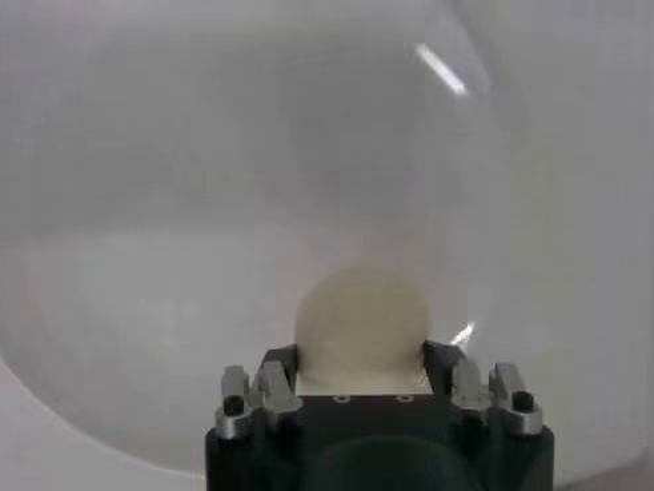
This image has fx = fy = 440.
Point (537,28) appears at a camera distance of 31 cm.
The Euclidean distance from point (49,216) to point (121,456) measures 14 cm.
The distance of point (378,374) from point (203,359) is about 11 cm.
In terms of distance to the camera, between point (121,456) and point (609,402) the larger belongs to point (609,402).
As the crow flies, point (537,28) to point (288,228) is 23 cm.
